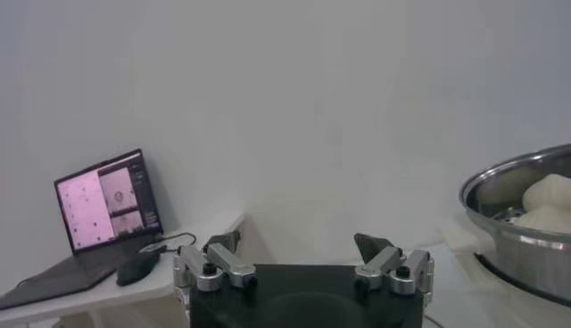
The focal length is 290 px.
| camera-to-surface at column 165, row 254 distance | 65.3 centimetres. |
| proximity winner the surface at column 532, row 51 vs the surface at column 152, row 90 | The surface at column 532, row 51. |
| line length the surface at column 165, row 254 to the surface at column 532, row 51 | 87.5 centimetres. |
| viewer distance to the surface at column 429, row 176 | 67.9 centimetres. |
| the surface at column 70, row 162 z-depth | 92.8 centimetres. |
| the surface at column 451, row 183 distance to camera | 67.1 centimetres. |
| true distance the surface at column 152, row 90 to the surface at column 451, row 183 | 80.6 centimetres. |
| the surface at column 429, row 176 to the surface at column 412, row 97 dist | 18.7 centimetres. |
